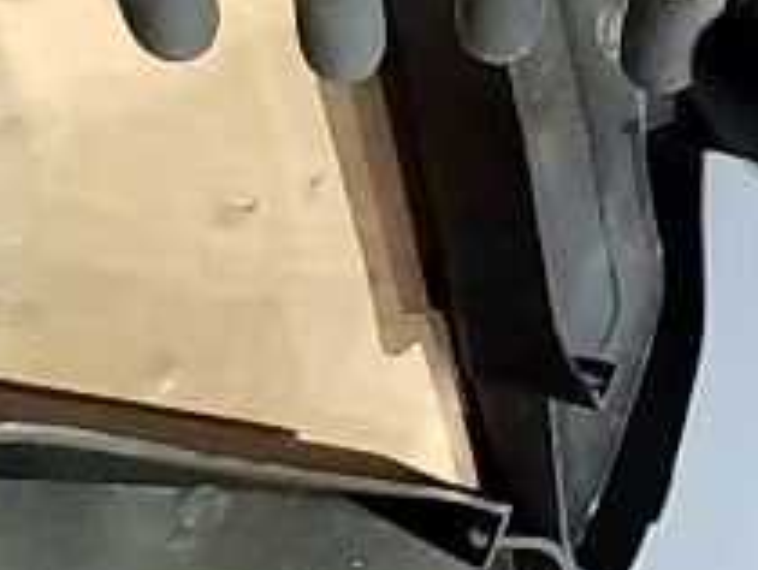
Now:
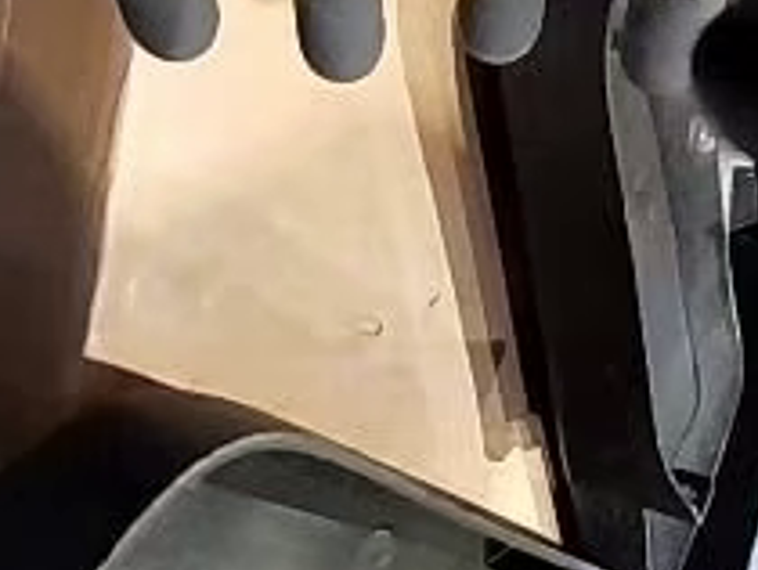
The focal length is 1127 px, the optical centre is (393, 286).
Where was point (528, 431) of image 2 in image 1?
[428, 326]
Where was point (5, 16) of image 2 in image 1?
out of view
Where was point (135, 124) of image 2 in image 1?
out of view
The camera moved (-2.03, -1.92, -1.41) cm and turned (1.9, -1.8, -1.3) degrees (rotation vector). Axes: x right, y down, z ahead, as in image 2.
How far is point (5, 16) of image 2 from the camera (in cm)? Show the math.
Same point in image 1: out of view, so can't triangulate
Depth by eye ≈ 22.3 cm
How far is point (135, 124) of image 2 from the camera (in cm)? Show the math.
Same point in image 1: out of view, so can't triangulate
Depth by eye ≈ 21.1 cm
